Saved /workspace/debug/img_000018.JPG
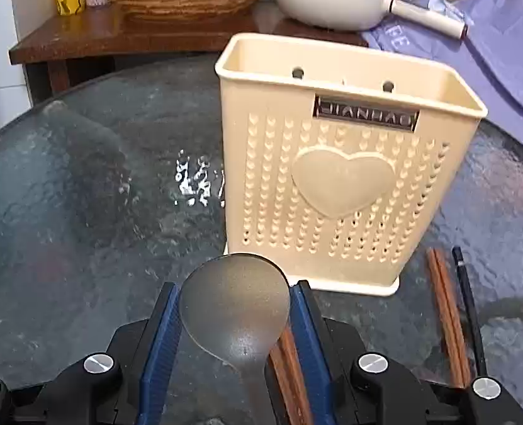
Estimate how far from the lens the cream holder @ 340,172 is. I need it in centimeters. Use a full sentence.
Seen from the camera, the cream holder @ 340,172 lies at a depth of 20.5 centimetres.
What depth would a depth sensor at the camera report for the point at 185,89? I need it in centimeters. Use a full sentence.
As far as I can tell, the point at 185,89 is 50.9 centimetres from the camera.
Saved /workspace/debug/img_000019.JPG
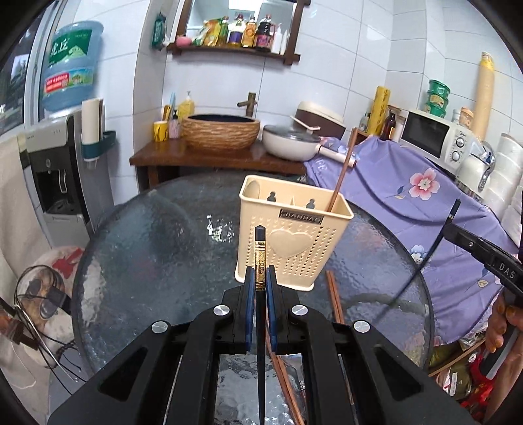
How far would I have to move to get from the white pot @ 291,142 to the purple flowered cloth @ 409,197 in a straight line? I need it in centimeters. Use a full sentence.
A straight line from the white pot @ 291,142 to the purple flowered cloth @ 409,197 would be 58.7 centimetres long.
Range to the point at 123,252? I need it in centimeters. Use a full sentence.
From where the picture was taken, the point at 123,252 is about 31.4 centimetres away.
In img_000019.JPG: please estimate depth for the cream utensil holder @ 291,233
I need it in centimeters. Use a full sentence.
The cream utensil holder @ 291,233 is at a depth of 25.0 centimetres.
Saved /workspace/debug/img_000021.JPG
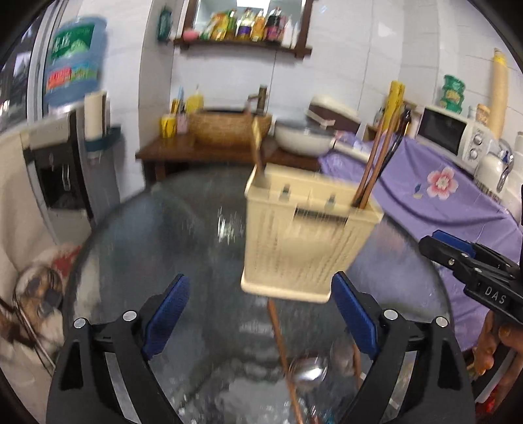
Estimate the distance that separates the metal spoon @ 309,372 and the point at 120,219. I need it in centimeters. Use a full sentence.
From the metal spoon @ 309,372 to the point at 120,219 it is 43.2 centimetres.
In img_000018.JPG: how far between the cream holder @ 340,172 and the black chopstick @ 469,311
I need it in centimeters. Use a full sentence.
The cream holder @ 340,172 and the black chopstick @ 469,311 sit about 17.1 centimetres from each other.
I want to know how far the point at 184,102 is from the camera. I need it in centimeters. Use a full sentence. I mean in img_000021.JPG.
The estimated depth of the point at 184,102 from the camera is 95.1 centimetres.
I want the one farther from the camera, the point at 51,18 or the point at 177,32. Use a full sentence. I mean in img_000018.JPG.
In terms of distance to the camera, between the point at 51,18 and the point at 177,32 the larger belongs to the point at 51,18.
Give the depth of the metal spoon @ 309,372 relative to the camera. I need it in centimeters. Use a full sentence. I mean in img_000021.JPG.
Relative to the camera, the metal spoon @ 309,372 sits at a depth of 16.5 centimetres.
